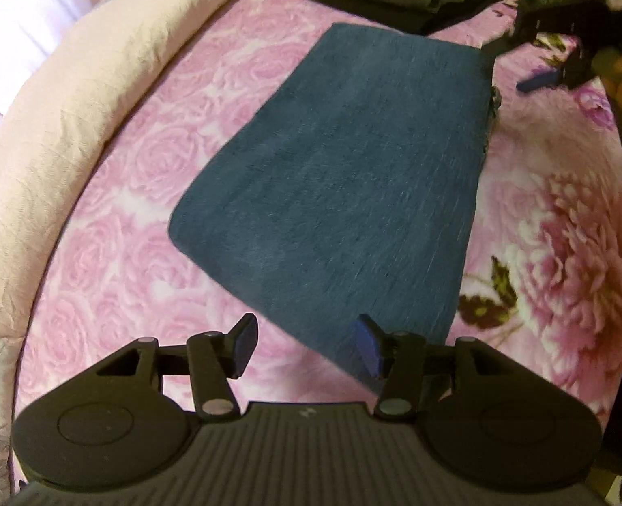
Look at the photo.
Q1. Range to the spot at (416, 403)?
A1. 6.3 centimeters

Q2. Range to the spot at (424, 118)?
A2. 22.6 centimeters

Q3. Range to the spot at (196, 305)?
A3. 27.9 centimeters

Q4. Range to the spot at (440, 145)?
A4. 21.4 centimeters

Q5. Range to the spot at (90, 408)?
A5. 4.9 centimeters

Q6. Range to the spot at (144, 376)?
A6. 7.0 centimeters

